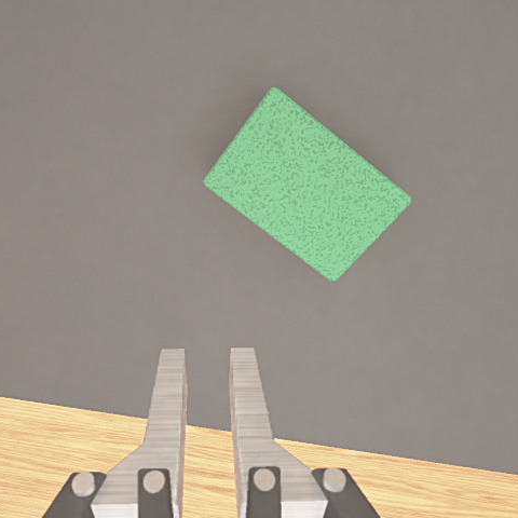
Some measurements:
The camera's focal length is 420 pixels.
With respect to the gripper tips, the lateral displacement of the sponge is 1.9 inches right.
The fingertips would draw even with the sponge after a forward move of 3.9 inches.
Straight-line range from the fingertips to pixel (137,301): 5.6 inches.
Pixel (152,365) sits 6.2 inches from the gripper's fingertips.
